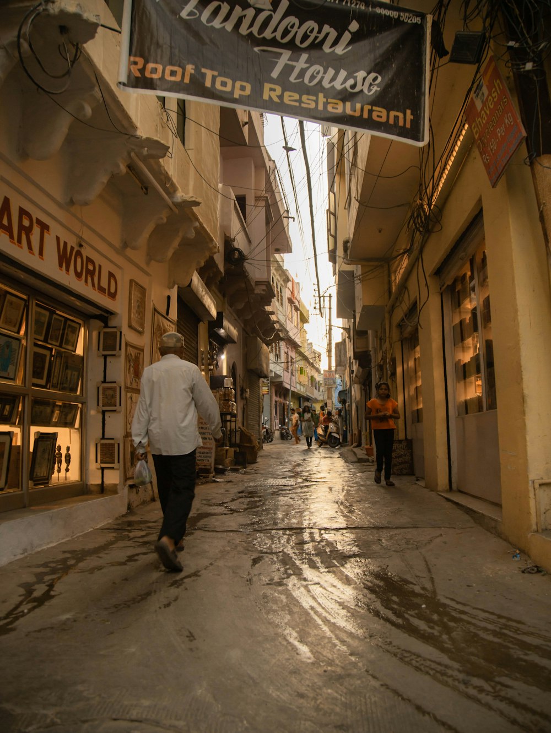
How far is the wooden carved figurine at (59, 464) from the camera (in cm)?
549.2
